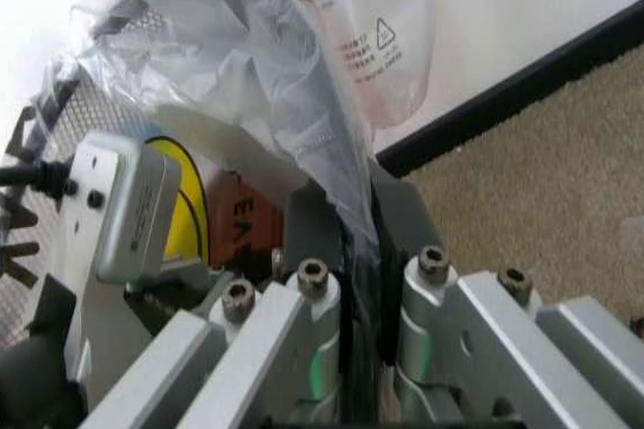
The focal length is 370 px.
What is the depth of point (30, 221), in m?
0.193
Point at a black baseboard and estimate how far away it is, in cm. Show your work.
Location: (640, 23)
Edges: (523, 68), (540, 98)
Apparent size = sqrt((540 - 523)^2 + (98 - 68)^2) = 34 px
Real size: about 4.3 cm
Distance = focal length * real size / apparent size = 370 * 4.3 / 34 = 46.8 cm
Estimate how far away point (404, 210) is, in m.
0.104
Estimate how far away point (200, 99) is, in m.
0.133
